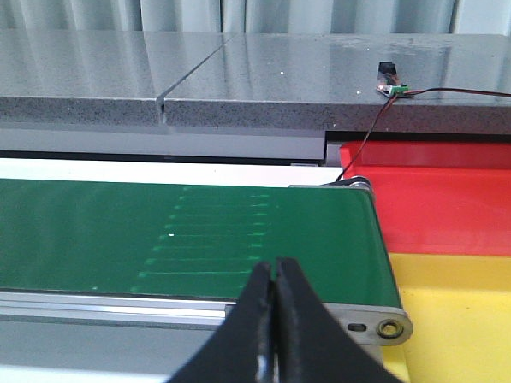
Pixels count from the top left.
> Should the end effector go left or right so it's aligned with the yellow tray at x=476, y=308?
The yellow tray at x=476, y=308? right.
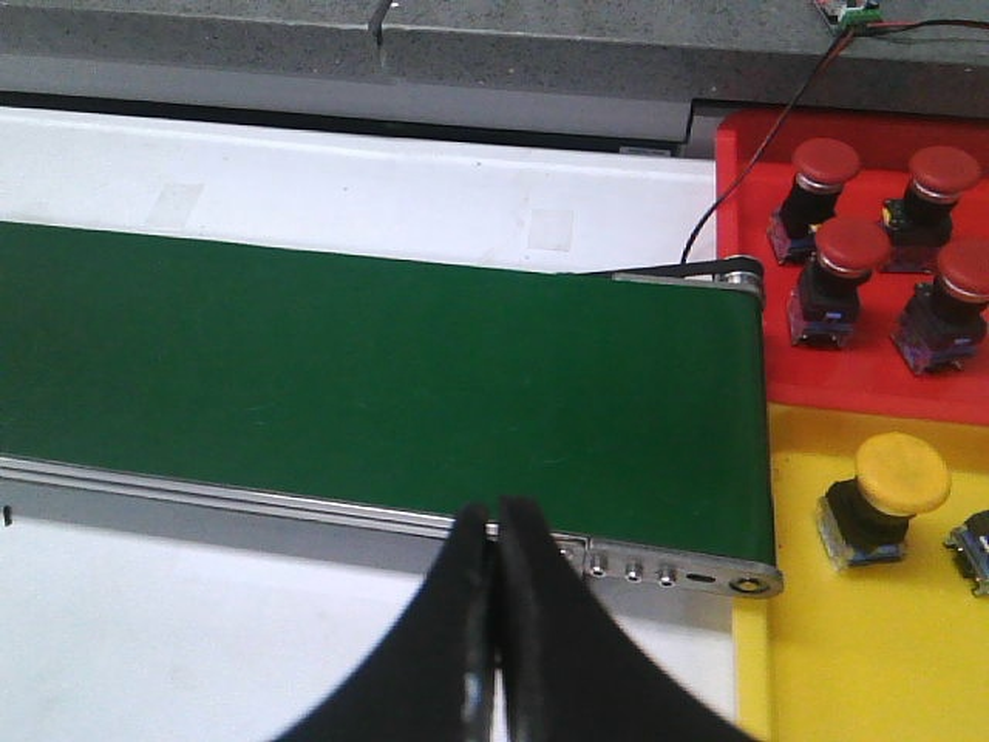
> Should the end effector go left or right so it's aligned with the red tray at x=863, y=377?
The red tray at x=863, y=377? right.
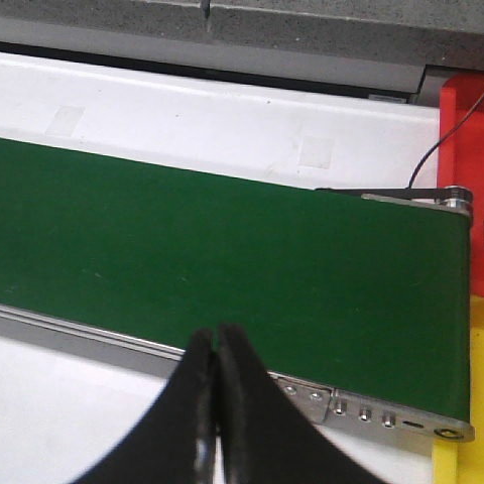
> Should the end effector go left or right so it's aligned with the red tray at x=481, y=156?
The red tray at x=481, y=156? right.
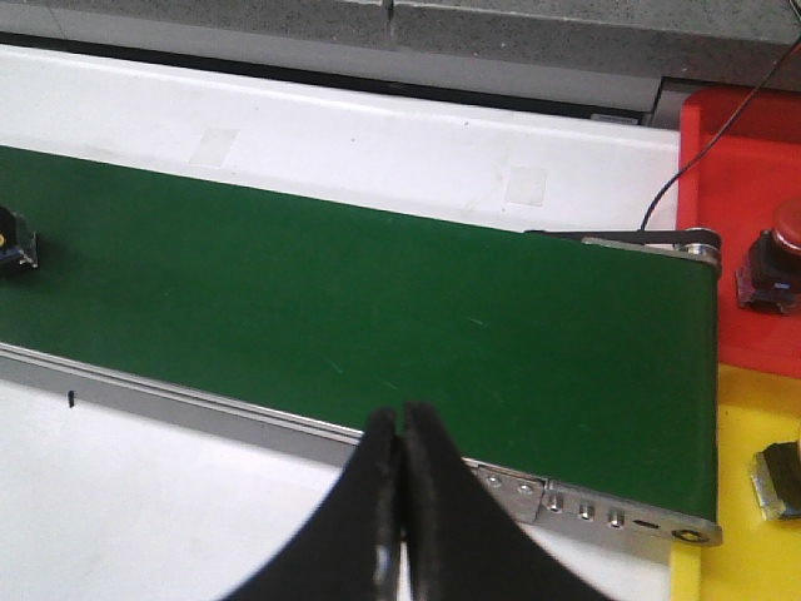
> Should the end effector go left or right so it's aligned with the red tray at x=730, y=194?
The red tray at x=730, y=194? right.
